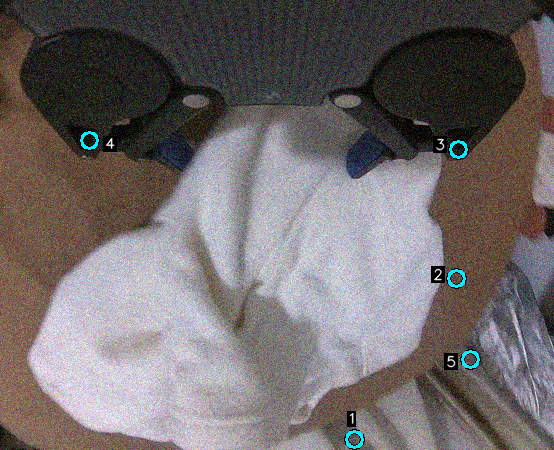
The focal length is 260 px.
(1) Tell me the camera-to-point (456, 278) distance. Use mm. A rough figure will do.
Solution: 384mm
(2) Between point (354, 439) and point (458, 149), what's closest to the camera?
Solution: point (458, 149)
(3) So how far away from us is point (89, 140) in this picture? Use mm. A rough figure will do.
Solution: 76mm
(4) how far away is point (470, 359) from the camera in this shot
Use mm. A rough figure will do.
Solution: 809mm
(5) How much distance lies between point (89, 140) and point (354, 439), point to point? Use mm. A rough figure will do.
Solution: 874mm
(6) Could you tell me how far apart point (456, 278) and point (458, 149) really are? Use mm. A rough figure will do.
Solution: 426mm
